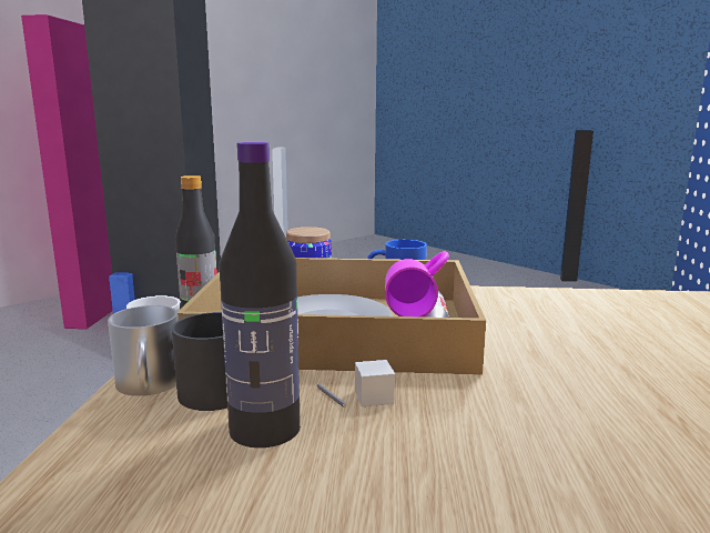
In the comparison between the bottle near (193, 242) and the cube near (374, 383), the closer to the camera is the cube.
The camera depth at the spot at (270, 280) is 54.3 centimetres.
The estimated depth of the mug near (200, 362) from the camera is 64.1 centimetres.
